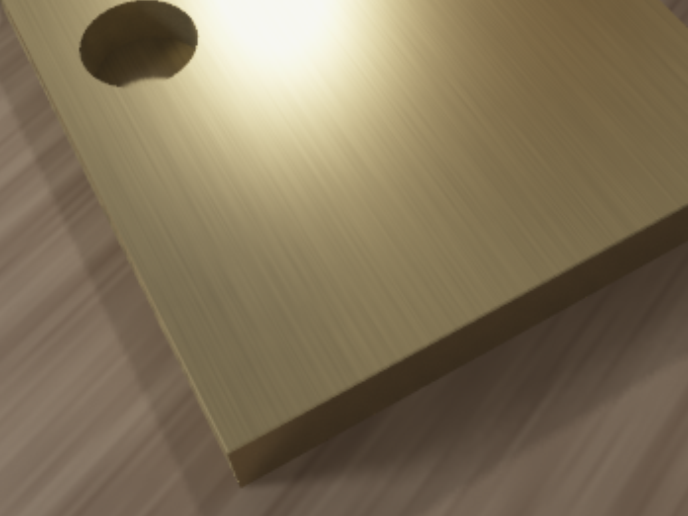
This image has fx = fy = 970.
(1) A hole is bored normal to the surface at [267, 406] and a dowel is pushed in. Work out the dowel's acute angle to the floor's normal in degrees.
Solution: 0 degrees
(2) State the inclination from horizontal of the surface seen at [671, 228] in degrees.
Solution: 90 degrees
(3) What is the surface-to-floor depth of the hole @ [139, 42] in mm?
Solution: 17 mm
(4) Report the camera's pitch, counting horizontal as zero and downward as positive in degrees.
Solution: 60 degrees
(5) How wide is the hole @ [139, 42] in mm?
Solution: 37 mm
